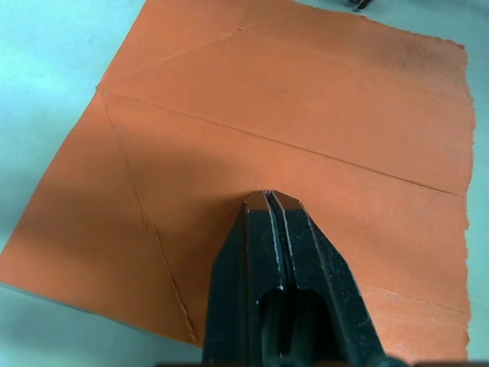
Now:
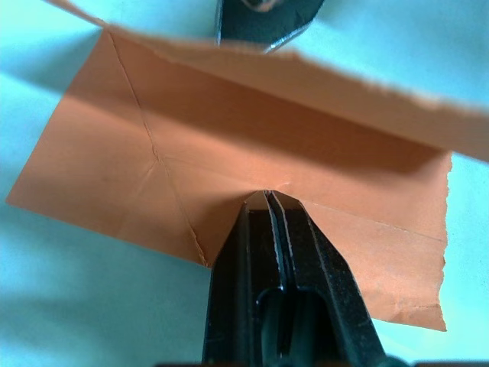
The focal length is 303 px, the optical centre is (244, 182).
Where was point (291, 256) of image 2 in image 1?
on the gripper
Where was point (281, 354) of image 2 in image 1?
on the gripper
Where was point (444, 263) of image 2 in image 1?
[470, 336]
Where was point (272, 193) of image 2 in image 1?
on the gripper
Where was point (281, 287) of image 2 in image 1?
on the gripper
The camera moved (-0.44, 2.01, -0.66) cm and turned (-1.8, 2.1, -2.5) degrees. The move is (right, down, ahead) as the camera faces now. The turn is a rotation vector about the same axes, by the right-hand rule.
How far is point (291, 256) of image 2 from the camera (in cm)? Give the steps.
Same point in image 1: it moves with the camera, so can't triangulate
Estimated depth ≈ 6.5 cm
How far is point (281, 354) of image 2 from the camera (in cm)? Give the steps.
Same point in image 1: it moves with the camera, so can't triangulate
Estimated depth ≈ 6.3 cm
